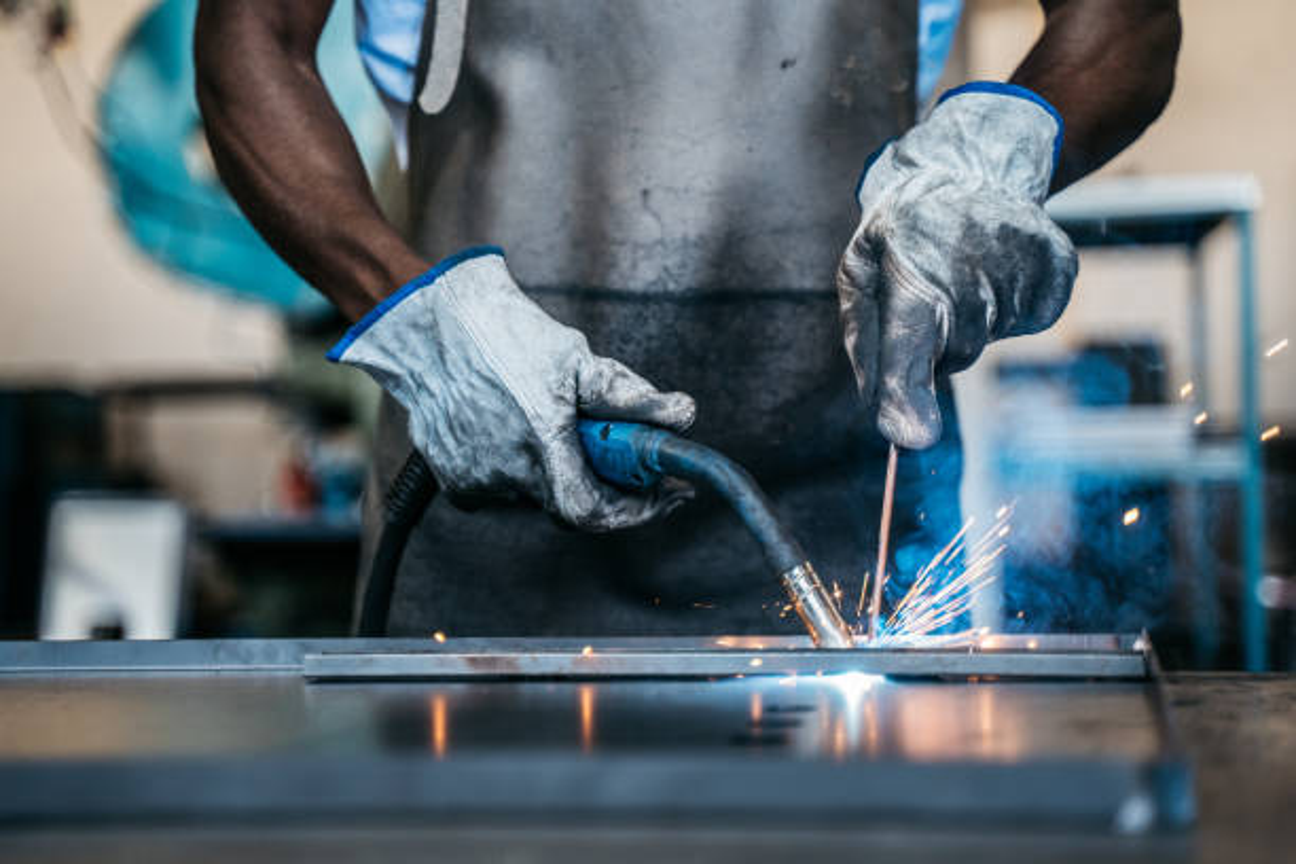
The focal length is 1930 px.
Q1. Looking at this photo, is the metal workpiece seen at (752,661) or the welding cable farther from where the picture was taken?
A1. The welding cable.

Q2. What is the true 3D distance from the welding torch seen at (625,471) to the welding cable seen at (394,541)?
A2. 0.23 meters.

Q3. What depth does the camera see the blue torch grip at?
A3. 1.19 meters.

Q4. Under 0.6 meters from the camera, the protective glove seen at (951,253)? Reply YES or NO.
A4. NO.

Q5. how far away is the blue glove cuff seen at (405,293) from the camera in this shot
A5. 1.22 meters.

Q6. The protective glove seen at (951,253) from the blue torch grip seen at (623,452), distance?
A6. 0.23 meters.

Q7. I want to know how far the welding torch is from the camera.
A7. 1.20 meters.

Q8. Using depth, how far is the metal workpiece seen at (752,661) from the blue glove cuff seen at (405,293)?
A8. 0.34 meters.

